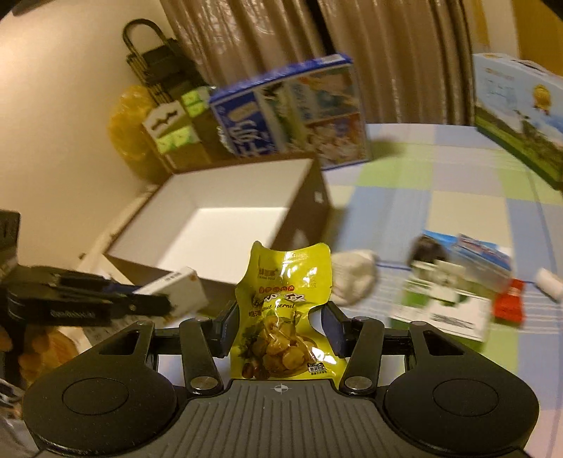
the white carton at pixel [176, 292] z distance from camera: 22.2 cm
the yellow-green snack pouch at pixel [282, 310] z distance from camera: 13.5 cm
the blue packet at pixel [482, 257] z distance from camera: 23.2 cm
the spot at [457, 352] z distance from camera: 6.5 cm
